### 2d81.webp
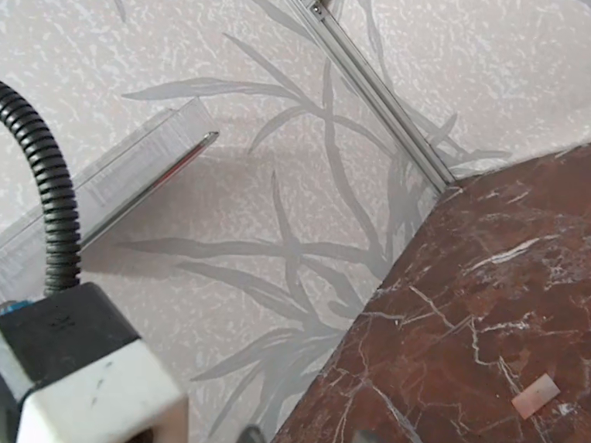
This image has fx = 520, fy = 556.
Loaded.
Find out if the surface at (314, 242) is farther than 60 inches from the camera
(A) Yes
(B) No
(B) No
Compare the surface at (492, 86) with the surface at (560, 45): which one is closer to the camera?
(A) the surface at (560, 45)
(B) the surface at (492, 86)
(A) the surface at (560, 45)
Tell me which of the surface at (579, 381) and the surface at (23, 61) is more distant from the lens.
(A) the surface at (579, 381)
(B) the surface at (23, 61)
(B) the surface at (23, 61)
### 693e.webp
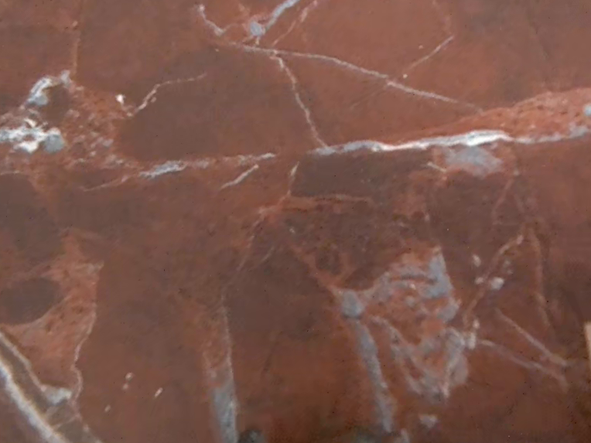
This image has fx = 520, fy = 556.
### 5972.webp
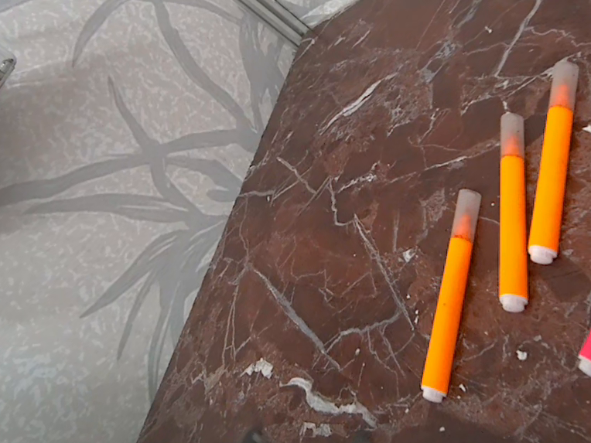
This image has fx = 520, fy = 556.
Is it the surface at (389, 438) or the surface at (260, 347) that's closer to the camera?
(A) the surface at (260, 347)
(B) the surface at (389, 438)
(B) the surface at (389, 438)
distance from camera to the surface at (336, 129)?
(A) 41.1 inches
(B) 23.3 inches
(B) 23.3 inches
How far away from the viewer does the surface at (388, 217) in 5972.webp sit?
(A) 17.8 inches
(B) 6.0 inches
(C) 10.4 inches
(A) 17.8 inches
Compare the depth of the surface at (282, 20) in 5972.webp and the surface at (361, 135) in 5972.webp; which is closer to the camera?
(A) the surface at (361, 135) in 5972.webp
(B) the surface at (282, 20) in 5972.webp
(A) the surface at (361, 135) in 5972.webp
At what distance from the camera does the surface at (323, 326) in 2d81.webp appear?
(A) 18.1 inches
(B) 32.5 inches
(B) 32.5 inches
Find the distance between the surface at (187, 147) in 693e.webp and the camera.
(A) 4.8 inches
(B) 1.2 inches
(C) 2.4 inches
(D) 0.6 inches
(A) 4.8 inches
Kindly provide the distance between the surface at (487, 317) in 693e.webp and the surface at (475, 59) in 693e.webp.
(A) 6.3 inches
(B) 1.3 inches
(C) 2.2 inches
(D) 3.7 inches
(C) 2.2 inches
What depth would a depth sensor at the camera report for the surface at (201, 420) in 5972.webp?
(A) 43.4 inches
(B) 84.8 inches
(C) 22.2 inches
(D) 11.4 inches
(C) 22.2 inches
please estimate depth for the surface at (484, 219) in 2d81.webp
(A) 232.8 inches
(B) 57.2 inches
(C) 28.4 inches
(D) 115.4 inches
(C) 28.4 inches
